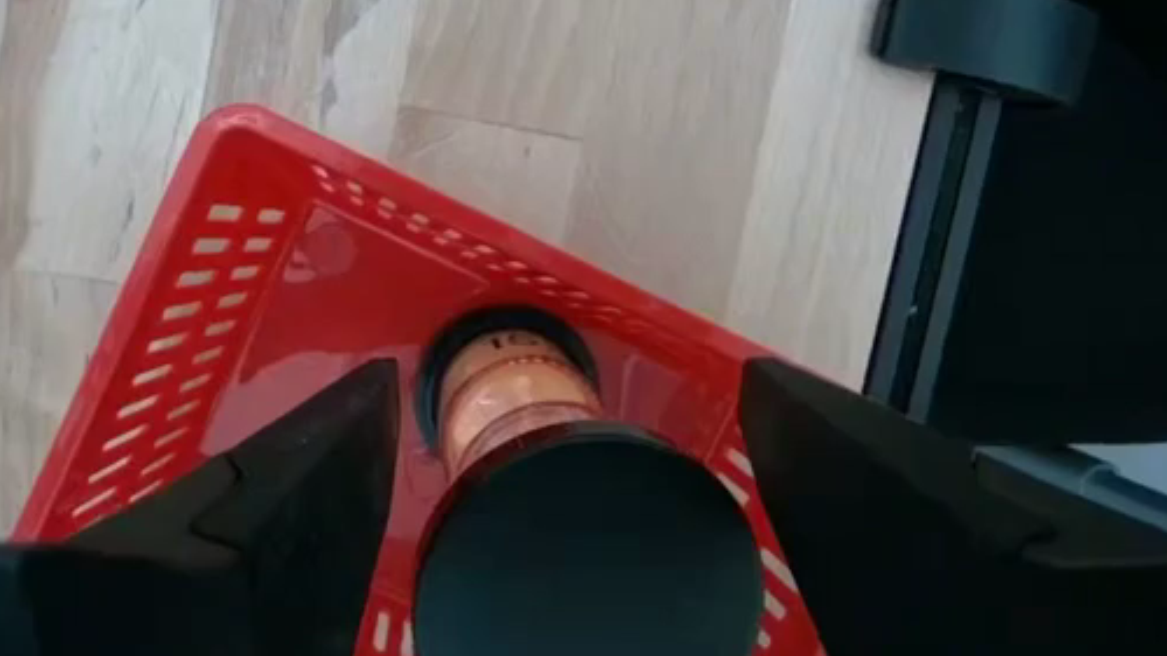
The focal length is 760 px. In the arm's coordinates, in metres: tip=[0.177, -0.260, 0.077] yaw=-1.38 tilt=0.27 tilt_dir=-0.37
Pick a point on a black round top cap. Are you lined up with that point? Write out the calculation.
Black round top cap: at (587, 552)
Spot straight below the gripper: (566, 382)
Offset right in the picture ≈ -0.006 m, ignoring height (the point only appears right of the landing spot because of the viewpoint)
Offset up in the picture ≈ -0.008 m
Picture right, in the arm's axes = (cos(yaw), sin(yaw)) = (cos(-1.38), sin(-1.38)) = (0.190, -0.982)
Picture up, in the arm's axes = (-sin(yaw), cos(yaw)) = (0.982, 0.190)
Move = offset right * picture right + offset up * picture up = -0.006 * (0.190, -0.982) + (-0.008) * (0.982, 0.190) = (-0.009, 0.004) m
Goal = tip + move = (0.177, -0.260) + (-0.009, 0.004) = (0.168, -0.256) m
Length of the move = sqrt((-0.009)^2 + 0.004^2) = 0.010 m
Lined up (within 0.02 m)? 0.010 < 0.02, so yes
